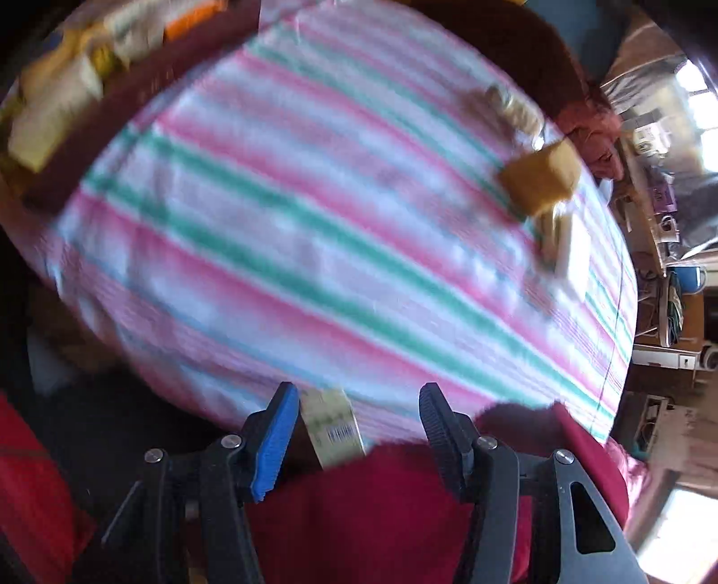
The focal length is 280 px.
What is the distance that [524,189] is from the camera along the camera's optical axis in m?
0.223

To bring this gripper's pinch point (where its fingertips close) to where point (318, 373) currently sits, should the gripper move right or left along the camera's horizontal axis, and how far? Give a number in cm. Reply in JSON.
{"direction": "left", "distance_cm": 2.7}

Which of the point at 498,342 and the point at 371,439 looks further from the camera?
the point at 498,342

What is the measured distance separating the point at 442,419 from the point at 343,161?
0.183 metres

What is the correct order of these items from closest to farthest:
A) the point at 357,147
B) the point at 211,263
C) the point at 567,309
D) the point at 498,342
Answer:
the point at 211,263 < the point at 357,147 < the point at 498,342 < the point at 567,309

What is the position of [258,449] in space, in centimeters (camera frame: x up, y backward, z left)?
(-4.1, -7.2, 3.0)

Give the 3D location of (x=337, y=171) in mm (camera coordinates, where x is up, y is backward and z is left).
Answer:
(104, -183, 15)

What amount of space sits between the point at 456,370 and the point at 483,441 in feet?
0.465

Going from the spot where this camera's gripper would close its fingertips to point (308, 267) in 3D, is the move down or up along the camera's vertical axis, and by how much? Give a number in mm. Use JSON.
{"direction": "up", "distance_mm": 67}

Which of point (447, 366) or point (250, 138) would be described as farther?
point (447, 366)

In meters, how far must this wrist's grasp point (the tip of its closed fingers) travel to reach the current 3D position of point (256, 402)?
0.078

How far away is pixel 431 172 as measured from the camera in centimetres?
20.9

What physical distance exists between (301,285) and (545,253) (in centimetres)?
26.5

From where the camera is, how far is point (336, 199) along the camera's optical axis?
0.182 meters

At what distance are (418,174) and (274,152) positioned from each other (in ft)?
0.382

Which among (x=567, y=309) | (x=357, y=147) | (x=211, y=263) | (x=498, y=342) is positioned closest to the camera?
(x=211, y=263)

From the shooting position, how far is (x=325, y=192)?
0.180 metres

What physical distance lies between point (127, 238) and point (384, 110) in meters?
0.231

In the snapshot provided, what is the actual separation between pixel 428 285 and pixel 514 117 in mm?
243

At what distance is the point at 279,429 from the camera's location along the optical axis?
0.299 feet

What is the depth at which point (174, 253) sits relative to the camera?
0.479 ft

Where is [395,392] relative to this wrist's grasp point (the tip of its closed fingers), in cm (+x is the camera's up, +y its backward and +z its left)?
(-2.0, -6.5, -2.6)

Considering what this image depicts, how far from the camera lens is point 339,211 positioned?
18.3 centimetres

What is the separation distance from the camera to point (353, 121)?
18.7 centimetres

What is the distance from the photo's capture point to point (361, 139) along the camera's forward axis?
18.9 cm

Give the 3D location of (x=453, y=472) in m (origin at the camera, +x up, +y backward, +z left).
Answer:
(-0.050, -0.074, -0.030)

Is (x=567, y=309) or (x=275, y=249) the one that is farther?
(x=567, y=309)
